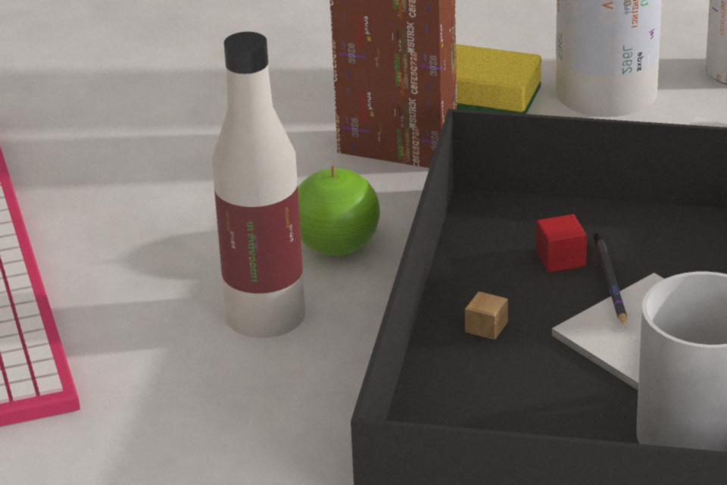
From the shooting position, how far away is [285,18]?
2.017 meters

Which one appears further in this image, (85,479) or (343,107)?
(343,107)

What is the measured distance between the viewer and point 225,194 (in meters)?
1.541

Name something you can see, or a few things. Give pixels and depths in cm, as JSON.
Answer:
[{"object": "bottle", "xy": [257, 200], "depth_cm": 153.5}, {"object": "cube", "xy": [486, 315], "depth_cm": 157.4}]

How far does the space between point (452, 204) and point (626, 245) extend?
14.8 cm

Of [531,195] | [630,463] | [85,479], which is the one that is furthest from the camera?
[531,195]

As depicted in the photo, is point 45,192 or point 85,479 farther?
point 45,192

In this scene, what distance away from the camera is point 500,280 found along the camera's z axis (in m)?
1.647

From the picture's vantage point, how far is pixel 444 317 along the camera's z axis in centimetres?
160.9

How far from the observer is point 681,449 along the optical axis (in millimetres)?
1360

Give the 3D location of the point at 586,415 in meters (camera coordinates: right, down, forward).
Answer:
(0.155, 0.120, 1.507)

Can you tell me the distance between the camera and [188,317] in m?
1.627

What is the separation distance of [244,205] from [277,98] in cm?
37.0

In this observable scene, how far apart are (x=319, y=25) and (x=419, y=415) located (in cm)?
59.1

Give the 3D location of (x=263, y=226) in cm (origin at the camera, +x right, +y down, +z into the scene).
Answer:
(-7.1, -1.1, 154.7)

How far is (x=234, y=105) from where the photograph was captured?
1512mm

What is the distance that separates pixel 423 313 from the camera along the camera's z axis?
5.298ft

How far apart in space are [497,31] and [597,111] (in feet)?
0.575
